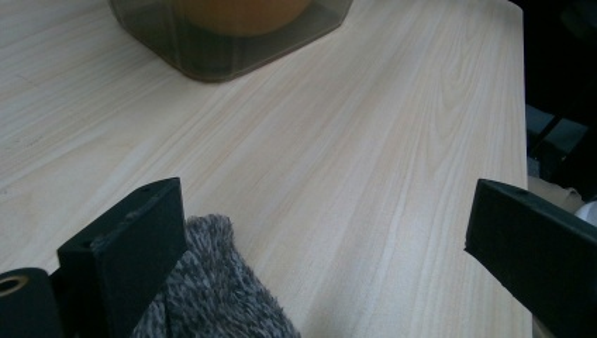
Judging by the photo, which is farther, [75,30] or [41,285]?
[75,30]

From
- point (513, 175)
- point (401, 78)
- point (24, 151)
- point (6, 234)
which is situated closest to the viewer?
point (6, 234)

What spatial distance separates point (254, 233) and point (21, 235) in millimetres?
105

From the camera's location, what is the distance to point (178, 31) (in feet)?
0.65

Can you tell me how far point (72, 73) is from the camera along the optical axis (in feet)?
0.68

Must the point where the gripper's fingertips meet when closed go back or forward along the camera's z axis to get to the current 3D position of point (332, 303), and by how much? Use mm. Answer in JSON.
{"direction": "forward", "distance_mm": 31}

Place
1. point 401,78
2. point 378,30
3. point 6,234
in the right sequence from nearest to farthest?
point 6,234 → point 401,78 → point 378,30

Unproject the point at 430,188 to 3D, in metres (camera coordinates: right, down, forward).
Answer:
(0.087, 0.012, 0.201)

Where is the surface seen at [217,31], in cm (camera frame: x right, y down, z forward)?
(-5.2, -8.8, 19.5)

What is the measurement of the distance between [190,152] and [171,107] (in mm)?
42

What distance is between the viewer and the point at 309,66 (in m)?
0.26

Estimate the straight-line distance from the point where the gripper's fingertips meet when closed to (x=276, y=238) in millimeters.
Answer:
58

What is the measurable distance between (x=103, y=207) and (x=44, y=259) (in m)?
0.03

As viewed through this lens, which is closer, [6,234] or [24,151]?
[6,234]

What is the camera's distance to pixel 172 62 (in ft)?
0.75

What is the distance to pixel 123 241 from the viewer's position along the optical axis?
63mm

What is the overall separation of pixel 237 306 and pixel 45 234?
0.325ft

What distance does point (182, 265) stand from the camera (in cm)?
11.4

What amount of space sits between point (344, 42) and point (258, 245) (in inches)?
8.88

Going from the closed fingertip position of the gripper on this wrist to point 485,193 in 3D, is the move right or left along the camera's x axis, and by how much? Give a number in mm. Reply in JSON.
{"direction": "right", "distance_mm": 35}

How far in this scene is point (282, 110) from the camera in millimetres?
221

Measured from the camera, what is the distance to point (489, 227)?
0.234 ft

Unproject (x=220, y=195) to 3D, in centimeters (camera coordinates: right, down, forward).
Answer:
(-4.3, 1.4, 16.9)

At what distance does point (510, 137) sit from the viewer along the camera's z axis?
25.2 cm

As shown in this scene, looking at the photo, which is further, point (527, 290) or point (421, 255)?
point (421, 255)

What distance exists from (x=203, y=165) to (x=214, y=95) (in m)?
0.06

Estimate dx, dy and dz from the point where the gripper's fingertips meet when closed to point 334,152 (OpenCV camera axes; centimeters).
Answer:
(1.4, -1.8, 9.2)
